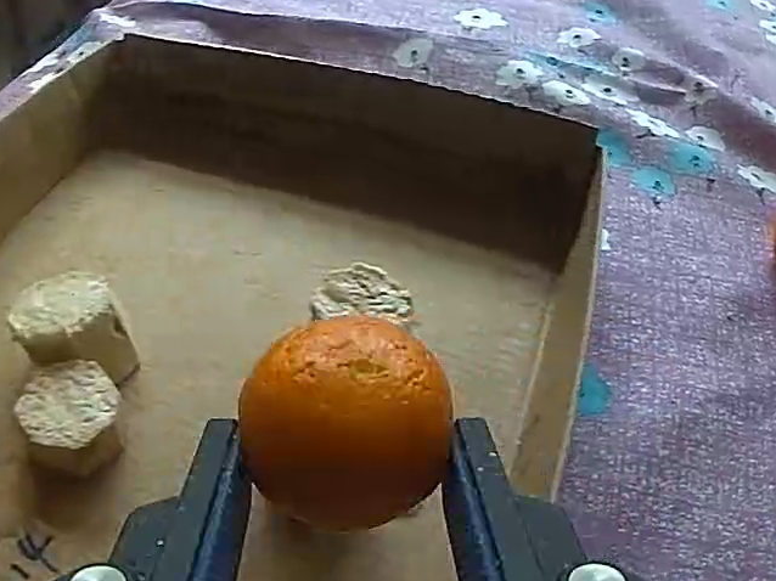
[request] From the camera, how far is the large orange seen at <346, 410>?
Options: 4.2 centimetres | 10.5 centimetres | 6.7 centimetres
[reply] 10.5 centimetres
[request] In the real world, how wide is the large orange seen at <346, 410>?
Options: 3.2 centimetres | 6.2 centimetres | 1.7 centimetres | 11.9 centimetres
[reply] 3.2 centimetres
